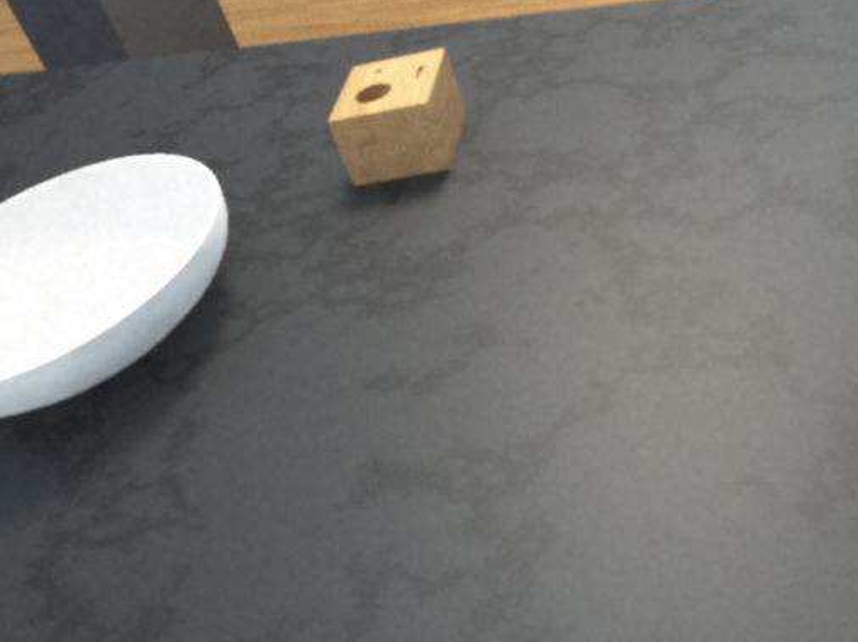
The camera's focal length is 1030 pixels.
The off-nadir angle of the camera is 53 degrees.
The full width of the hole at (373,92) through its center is 3 centimeters.
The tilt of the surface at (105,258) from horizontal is 21 degrees.
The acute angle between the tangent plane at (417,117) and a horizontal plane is 90 degrees.
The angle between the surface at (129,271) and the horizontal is 0 degrees.
